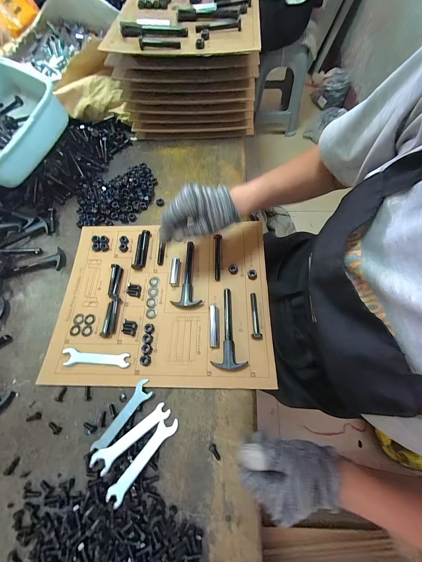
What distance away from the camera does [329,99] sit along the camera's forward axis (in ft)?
5.645

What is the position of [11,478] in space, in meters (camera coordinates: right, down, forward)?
(-0.288, 0.284, 0.306)

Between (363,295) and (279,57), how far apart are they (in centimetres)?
180.6

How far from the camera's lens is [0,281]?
16.10 inches

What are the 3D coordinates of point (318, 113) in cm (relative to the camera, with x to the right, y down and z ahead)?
(91.9, -143.3, 170.4)

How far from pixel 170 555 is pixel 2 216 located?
0.673 m

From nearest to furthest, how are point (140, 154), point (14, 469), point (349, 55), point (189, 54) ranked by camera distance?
1. point (14, 469)
2. point (189, 54)
3. point (140, 154)
4. point (349, 55)

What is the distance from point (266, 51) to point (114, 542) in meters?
1.971

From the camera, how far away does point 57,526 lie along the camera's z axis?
278 mm

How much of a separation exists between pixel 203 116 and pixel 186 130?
2.02 inches

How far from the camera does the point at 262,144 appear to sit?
5.618ft

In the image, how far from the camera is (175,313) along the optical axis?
0.365m

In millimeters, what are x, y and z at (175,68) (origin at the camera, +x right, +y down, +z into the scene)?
(-71, -418, 389)

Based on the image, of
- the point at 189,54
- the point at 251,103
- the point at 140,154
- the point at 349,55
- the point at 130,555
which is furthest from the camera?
the point at 349,55

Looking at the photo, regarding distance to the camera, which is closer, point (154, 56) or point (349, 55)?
point (154, 56)

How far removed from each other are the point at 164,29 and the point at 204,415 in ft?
2.301

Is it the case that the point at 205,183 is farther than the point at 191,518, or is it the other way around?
the point at 205,183

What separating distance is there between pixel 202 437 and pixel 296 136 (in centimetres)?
219.5

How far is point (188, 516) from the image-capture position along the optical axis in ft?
0.914

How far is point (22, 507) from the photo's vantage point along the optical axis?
0.291 metres

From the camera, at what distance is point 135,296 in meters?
0.378

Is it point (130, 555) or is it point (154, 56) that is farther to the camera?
point (154, 56)

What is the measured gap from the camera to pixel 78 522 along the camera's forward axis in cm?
27.5
